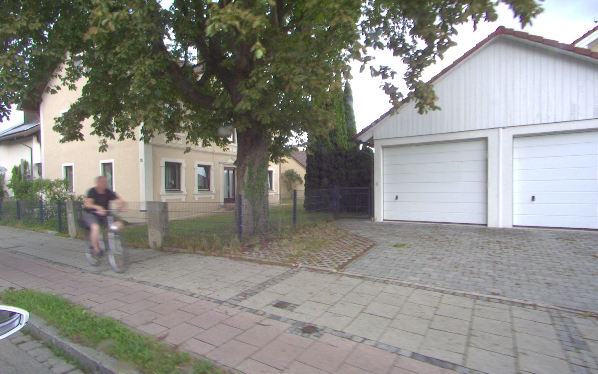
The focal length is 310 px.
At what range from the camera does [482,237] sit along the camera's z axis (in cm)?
700

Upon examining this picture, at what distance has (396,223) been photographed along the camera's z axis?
9.20 meters

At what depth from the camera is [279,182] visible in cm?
2295

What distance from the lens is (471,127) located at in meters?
8.17

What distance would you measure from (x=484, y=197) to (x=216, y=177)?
43.7ft

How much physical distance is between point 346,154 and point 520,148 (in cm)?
701

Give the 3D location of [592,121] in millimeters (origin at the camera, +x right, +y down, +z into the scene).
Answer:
(6636, -1557, 6921)

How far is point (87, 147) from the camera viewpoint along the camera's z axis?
51.7ft

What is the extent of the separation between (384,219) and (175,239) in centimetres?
615

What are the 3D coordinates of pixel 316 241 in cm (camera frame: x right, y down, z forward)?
(40, 109, 712)

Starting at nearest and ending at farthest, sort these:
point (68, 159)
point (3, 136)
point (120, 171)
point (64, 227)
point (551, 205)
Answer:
point (551, 205) < point (64, 227) < point (120, 171) < point (68, 159) < point (3, 136)

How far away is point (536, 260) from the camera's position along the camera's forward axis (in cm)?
522

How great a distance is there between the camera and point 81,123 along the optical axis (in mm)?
7876

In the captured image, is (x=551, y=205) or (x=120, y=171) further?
(x=120, y=171)

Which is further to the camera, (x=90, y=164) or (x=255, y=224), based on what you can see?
(x=90, y=164)

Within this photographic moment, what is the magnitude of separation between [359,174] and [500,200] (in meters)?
6.12

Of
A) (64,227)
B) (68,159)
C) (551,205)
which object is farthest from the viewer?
(68,159)

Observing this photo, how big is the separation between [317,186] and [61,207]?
9851 mm

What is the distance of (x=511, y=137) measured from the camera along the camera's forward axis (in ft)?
25.4

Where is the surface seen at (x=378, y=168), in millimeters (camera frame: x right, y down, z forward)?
(2477, -730, 9558)

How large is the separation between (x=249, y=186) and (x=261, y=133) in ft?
4.34

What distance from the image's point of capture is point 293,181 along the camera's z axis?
97.3ft

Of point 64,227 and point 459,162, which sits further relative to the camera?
point 64,227
